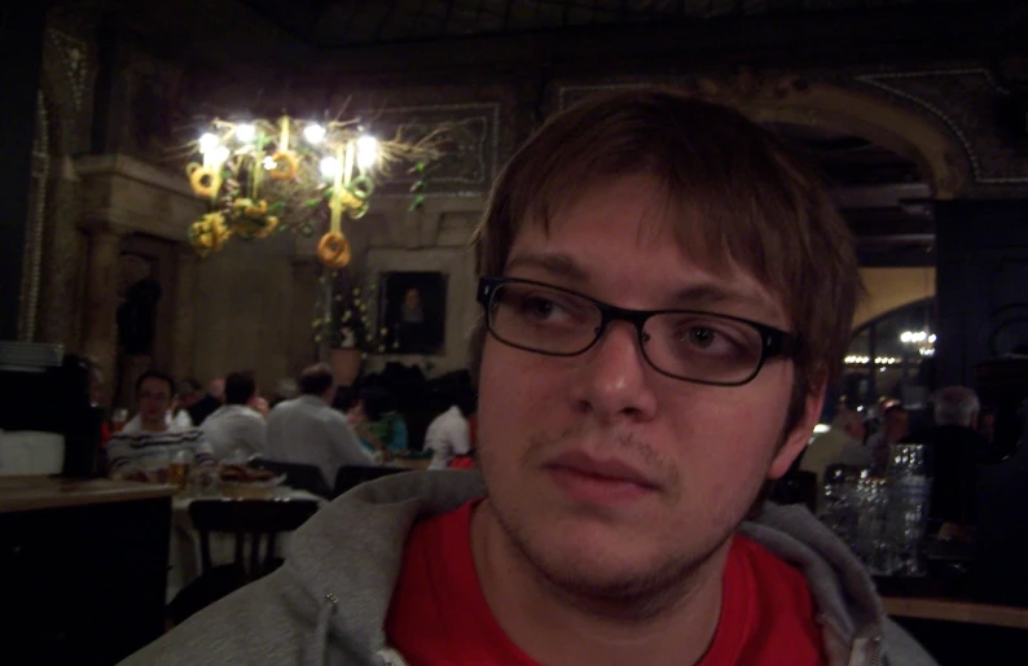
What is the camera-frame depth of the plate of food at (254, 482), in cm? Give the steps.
Edge pixels: (219, 481), (281, 481)
True size parallel to the image plane ≈ 29.8 cm
Apparent size = 281 − 219 = 62 px
Focal length ≈ 900 px
Depth = focal length × true size / apparent size = 900 × 29.8 / 62 = 432.6 cm
